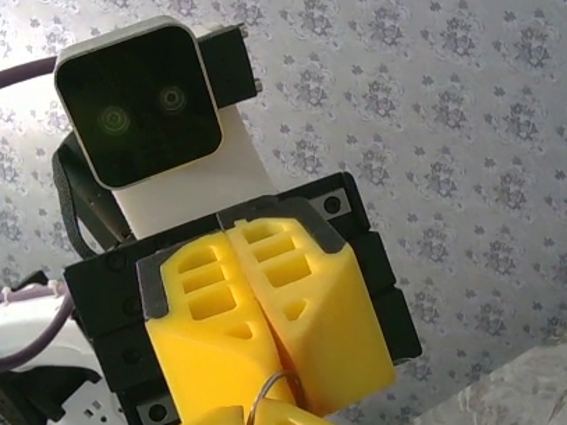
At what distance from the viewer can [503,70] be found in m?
0.685

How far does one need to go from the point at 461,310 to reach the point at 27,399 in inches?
21.55

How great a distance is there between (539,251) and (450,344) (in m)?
0.169

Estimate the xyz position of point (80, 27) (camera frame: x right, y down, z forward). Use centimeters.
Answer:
(-27.1, -24.7, 70.9)

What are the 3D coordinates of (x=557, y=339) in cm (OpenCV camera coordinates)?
(32.8, 15.3, 67.3)

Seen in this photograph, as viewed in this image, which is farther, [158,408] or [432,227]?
[432,227]

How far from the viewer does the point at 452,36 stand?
2.237ft

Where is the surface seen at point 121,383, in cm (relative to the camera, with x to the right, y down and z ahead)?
(-5.2, 5.5, 17.0)

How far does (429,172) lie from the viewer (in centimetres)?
71.5

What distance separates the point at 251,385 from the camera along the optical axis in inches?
4.00

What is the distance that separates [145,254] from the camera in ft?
0.555

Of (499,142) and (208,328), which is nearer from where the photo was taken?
(208,328)

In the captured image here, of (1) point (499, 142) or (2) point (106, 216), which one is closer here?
(2) point (106, 216)

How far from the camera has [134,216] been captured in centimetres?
17.3

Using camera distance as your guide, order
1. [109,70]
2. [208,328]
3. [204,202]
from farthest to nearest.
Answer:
[204,202]
[109,70]
[208,328]

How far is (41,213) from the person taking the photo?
30.13 inches

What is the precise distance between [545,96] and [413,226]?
222mm

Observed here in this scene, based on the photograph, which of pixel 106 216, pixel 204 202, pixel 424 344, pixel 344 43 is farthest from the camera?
pixel 424 344

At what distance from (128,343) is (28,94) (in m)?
0.670

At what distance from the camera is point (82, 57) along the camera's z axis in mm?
147

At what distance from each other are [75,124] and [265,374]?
96 millimetres

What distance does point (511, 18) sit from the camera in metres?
0.674
